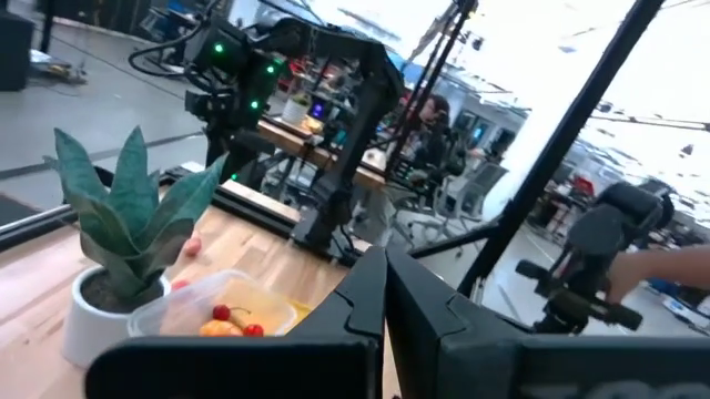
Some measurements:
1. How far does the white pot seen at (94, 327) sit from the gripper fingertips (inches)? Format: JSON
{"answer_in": 15.1}
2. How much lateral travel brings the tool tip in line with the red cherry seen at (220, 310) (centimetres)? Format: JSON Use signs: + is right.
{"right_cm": -19.8}
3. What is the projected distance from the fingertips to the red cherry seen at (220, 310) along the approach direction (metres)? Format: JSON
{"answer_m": 0.311}
